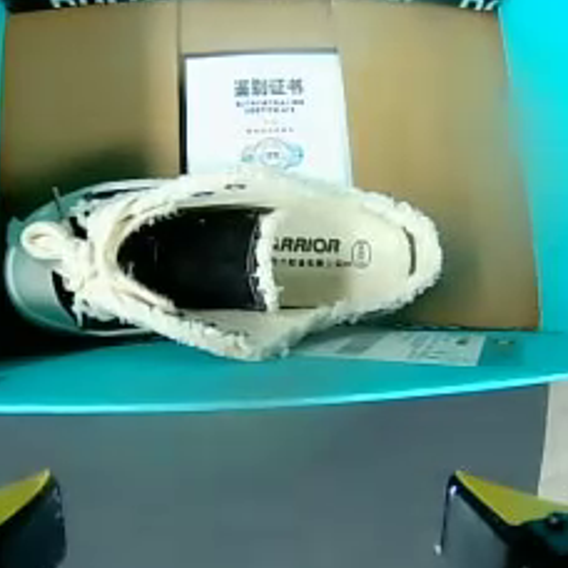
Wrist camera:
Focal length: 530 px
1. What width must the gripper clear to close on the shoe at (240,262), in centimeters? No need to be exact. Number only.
9
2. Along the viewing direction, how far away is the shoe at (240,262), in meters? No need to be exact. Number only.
0.26
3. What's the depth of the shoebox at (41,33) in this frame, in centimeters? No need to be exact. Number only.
34
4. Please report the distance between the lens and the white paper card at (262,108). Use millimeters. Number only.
346
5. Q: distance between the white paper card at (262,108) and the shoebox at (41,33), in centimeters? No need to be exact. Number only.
18
